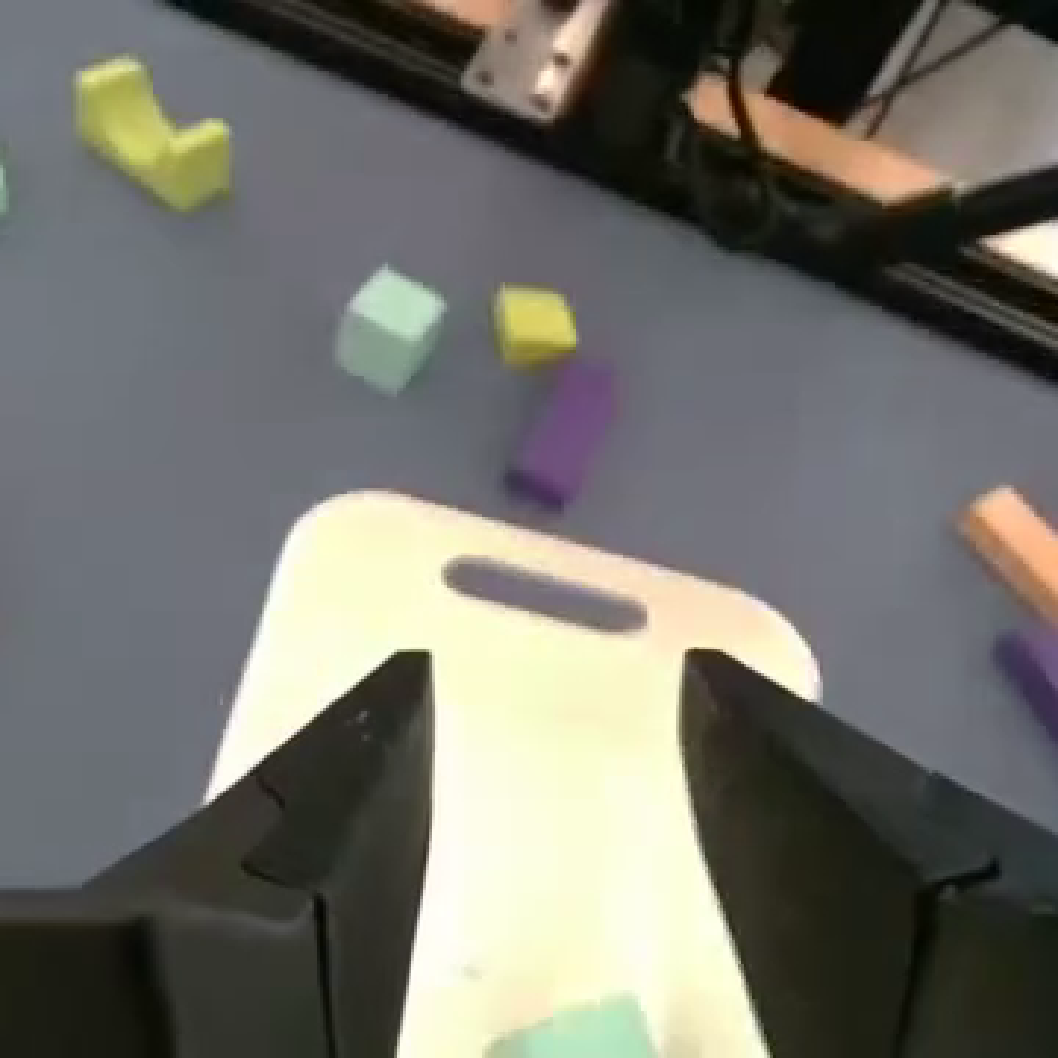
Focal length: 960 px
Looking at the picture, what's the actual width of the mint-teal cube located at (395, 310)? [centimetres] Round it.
3 cm
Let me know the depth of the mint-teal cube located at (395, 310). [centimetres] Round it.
35 cm
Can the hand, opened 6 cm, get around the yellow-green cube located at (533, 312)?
yes
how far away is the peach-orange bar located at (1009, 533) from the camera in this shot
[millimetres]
396 mm
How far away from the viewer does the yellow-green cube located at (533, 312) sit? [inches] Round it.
16 in
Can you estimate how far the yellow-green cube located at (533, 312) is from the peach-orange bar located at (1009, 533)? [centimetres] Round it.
22 cm
